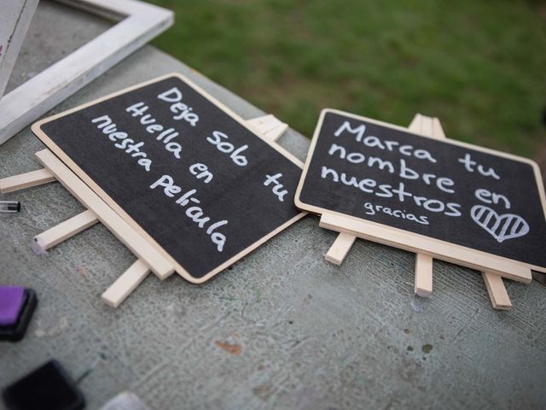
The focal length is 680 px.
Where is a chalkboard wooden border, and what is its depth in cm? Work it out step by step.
Location: (124, 213)
Edges: (44, 119), (280, 231)
Size in pixels = √((280 - 44)² + (231 - 119)²) = 261 px
Physical size ≈ 21.9 cm
Depth = focal length · physical size / size in pixels = 680 · 21.9 / 261 = 57.1 cm
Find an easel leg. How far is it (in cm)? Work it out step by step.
Location: (64, 231)
Edges: (33, 247), (95, 214)
Size in pixels = √((95 - 33)² + (247 - 214)²) = 70 px
Physical size ≈ 5.5 cm
Depth = focal length · physical size / size in pixels = 680 · 5.5 / 70 = 53.4 cm
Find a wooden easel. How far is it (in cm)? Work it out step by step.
Location: (421, 257)
Edges: (408, 127), (495, 308)
Size in pixels = √((495 - 408)² + (308 - 127)²) = 201 px
Physical size ≈ 16.3 cm
Depth = focal length · physical size / size in pixels = 680 · 16.3 / 201 = 55.1 cm
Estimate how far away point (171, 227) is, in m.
0.539
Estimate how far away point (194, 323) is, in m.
0.510
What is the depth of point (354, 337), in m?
0.518
